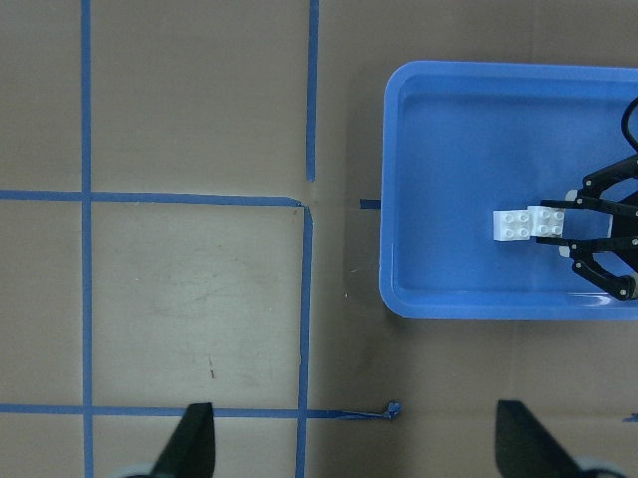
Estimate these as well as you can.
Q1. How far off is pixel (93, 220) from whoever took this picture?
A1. Roughly 50.3 cm.

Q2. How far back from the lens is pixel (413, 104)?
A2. 50.1 cm, roughly.

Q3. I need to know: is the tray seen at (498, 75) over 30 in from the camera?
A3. No.

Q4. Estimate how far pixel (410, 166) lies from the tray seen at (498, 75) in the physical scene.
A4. About 12.6 cm apart.

